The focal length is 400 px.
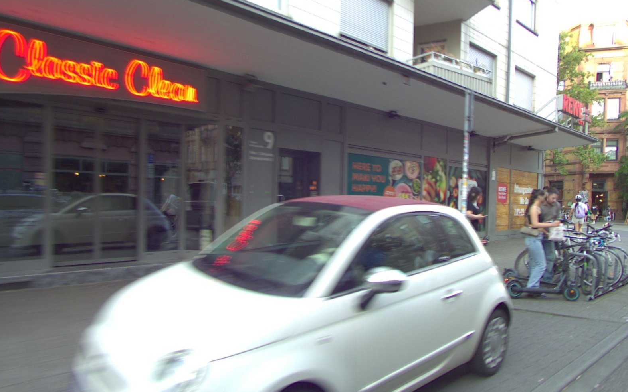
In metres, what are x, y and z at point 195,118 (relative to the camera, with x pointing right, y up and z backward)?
(-2.09, 1.31, -7.06)

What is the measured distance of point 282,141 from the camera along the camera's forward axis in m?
7.86

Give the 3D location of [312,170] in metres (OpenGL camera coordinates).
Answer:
(-0.03, 0.54, -8.78)

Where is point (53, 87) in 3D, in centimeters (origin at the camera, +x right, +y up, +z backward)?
(-350, 140, -546)

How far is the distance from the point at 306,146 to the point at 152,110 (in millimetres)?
2992

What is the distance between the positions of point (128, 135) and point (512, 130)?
11.4 meters

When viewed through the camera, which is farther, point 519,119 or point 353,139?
point 519,119

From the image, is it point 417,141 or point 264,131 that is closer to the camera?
point 264,131

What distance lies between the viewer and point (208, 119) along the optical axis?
707 centimetres

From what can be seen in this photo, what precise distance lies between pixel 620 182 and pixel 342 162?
37461mm

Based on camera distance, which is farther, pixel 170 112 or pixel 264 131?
pixel 264 131

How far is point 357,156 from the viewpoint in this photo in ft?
30.2

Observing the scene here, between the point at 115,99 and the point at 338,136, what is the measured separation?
4445 millimetres

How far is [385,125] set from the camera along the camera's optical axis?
976 centimetres

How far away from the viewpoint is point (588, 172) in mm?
36621

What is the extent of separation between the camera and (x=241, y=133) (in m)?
7.42

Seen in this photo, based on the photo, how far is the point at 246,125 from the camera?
7387 mm

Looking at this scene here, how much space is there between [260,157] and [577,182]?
40.2 metres

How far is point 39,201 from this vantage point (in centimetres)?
781

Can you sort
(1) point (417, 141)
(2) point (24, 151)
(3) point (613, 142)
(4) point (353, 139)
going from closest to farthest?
(4) point (353, 139)
(1) point (417, 141)
(2) point (24, 151)
(3) point (613, 142)

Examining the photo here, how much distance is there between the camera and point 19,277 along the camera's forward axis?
5319 mm

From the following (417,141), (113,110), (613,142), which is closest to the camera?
(113,110)

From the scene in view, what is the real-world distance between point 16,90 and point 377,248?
493cm
